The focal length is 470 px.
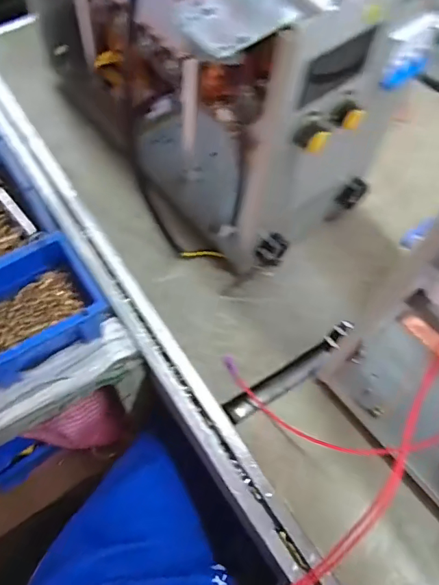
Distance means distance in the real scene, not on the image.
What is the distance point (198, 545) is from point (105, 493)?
0.439 ft

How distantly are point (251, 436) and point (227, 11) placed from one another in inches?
16.53

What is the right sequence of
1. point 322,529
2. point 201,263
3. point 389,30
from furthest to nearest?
point 201,263 → point 322,529 → point 389,30

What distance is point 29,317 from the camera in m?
0.503

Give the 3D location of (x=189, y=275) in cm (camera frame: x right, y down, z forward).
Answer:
(-3.9, -2.0, 59.6)

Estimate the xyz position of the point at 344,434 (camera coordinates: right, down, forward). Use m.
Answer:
(0.137, 0.158, 0.514)

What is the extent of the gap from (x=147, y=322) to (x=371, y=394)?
26.6cm

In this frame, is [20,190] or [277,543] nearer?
[277,543]

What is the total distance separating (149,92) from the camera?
0.672m

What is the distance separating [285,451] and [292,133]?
1.038ft

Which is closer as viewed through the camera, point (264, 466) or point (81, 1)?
point (264, 466)

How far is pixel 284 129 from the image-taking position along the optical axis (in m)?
0.403

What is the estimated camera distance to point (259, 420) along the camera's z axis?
1.685ft

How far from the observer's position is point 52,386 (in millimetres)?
487

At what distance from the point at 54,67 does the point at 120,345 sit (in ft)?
1.523

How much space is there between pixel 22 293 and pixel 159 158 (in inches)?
10.57

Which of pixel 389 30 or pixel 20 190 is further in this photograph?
pixel 20 190

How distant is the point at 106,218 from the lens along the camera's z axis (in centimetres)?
61.0

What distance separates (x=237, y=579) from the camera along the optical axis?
1.746ft

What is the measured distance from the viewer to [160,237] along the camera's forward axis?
0.594 metres

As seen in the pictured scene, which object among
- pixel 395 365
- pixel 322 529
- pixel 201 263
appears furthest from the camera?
pixel 201 263

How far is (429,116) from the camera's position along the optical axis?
0.615 m

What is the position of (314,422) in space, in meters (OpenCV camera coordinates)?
(0.106, 0.149, 0.525)
